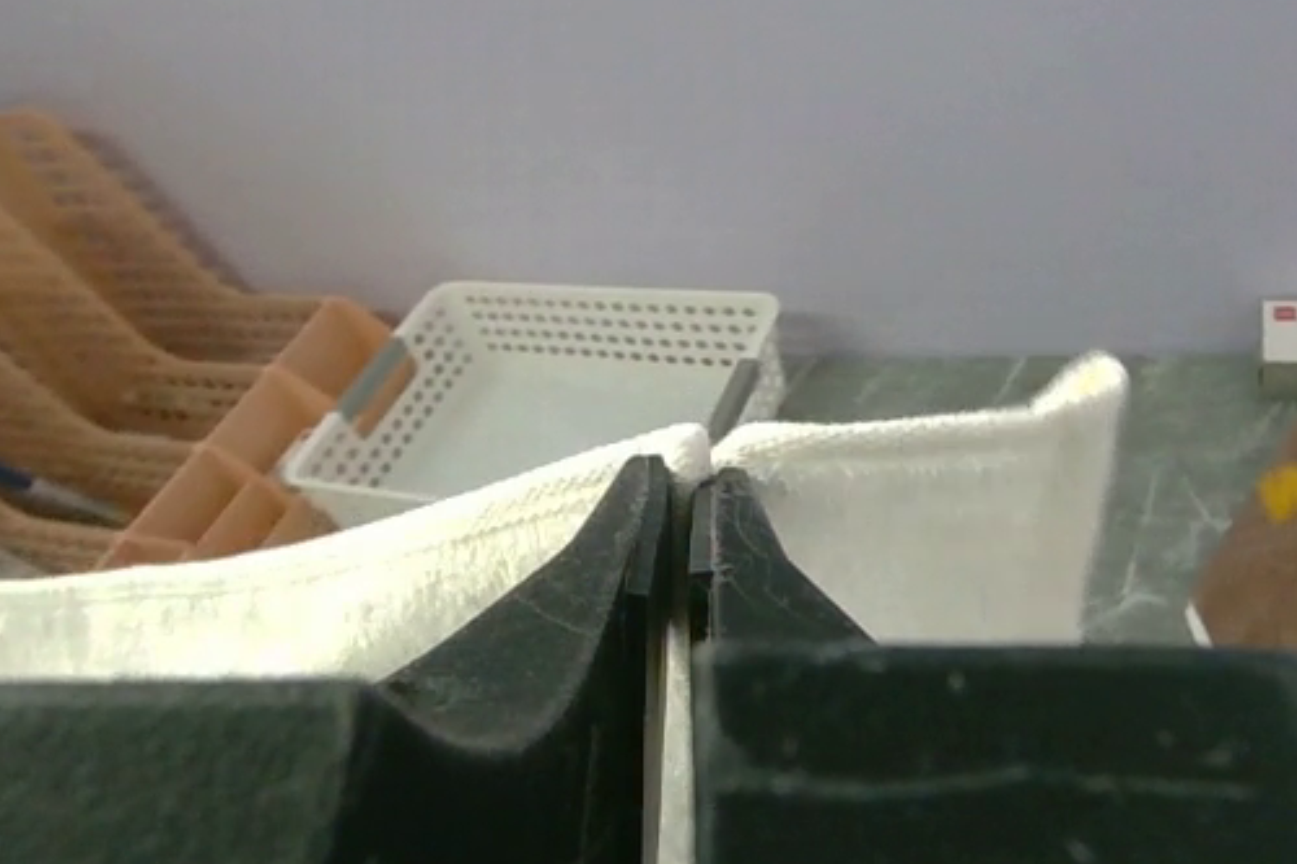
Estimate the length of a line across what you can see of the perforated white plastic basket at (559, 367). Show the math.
Real span: about 32.6 cm
Edges: (319, 424), (777, 309)
Apparent span = sqrt((777 - 319)^2 + (424 - 309)^2) = 472 px
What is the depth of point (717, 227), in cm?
78.1
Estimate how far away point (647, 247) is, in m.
0.81
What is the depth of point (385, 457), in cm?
81.9
